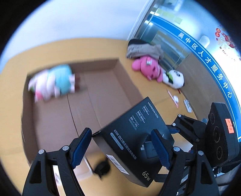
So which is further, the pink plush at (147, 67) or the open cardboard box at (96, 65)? The pink plush is further.
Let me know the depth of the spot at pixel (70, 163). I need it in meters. 0.061 meters or so.
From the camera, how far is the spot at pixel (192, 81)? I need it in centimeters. I'd estimate 60.7 centimeters.
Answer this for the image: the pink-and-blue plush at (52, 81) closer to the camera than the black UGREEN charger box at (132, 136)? No.
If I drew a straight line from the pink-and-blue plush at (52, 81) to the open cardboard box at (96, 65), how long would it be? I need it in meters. I'd say 0.237 meters.
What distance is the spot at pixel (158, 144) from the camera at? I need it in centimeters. Roughly 9.2 centimeters from the viewpoint.
